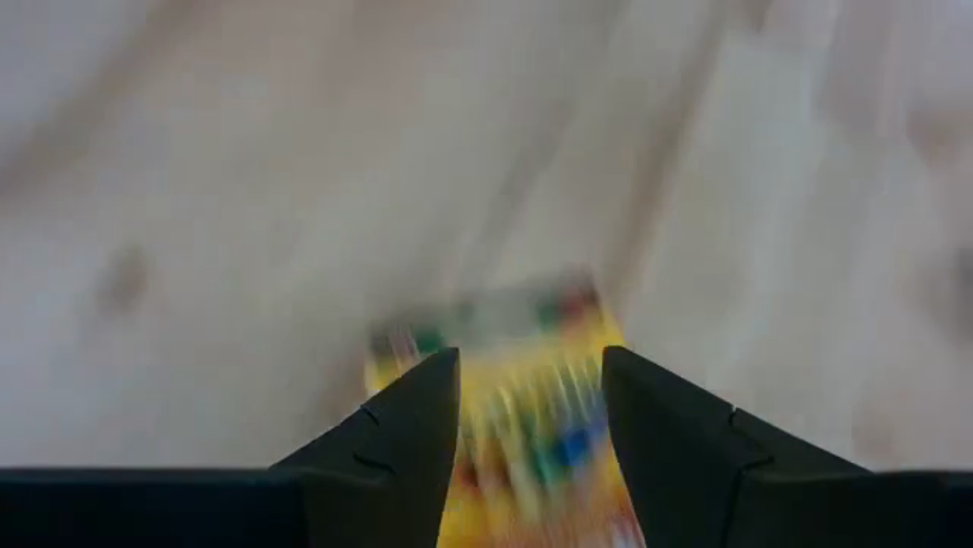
fingertips to the crayon box near 510,404 (millimeters) = left by 5, down by 18, forward by 11
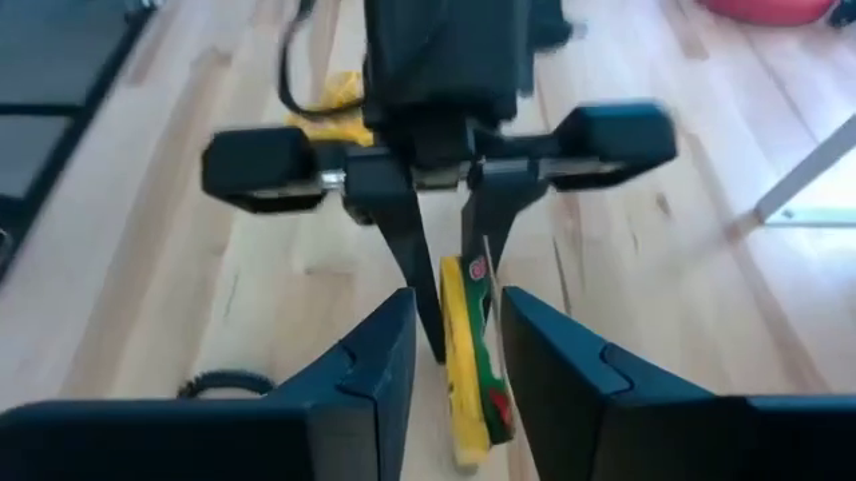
fingertips to the box near 471,368 (millimeters) = right by 7, down by 46, forward by 39
